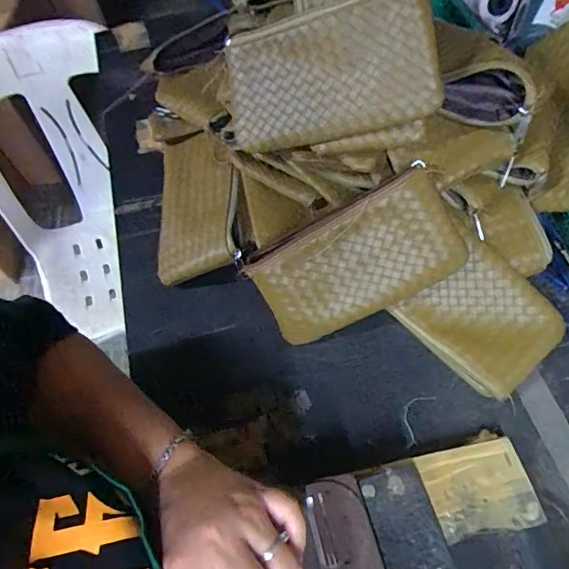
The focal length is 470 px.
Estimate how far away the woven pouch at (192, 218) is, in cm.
54.2
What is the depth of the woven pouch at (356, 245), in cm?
45.8
